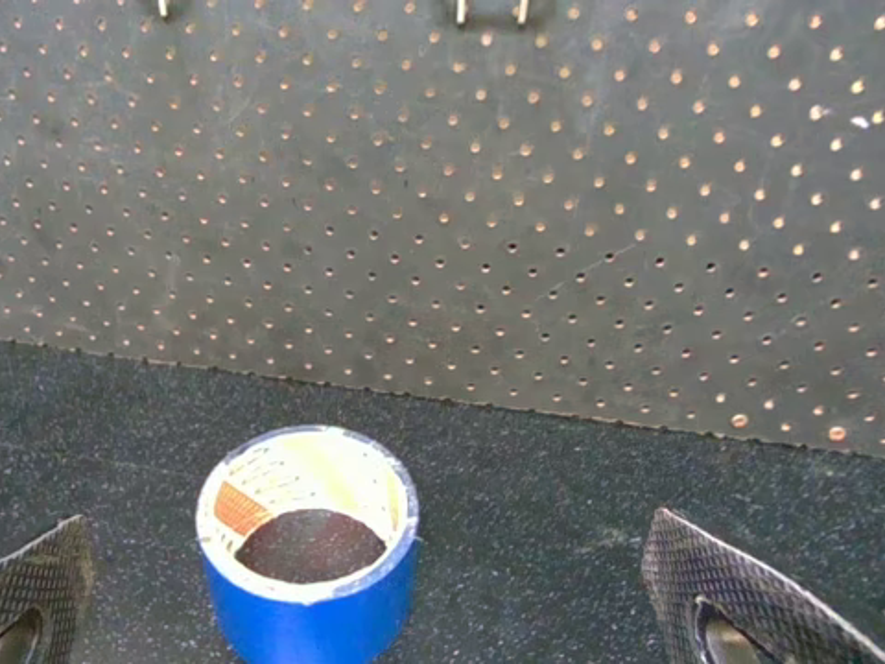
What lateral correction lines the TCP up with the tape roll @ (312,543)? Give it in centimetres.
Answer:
Left: 3.5 centimetres.
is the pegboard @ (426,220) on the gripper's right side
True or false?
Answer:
True.
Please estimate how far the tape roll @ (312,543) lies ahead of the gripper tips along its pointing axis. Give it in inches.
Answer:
4.3 inches.
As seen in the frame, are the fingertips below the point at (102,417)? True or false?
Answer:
True.
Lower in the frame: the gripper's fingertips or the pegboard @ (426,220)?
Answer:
The gripper's fingertips.
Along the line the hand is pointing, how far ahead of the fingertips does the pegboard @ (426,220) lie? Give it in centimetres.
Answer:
24.7 centimetres.
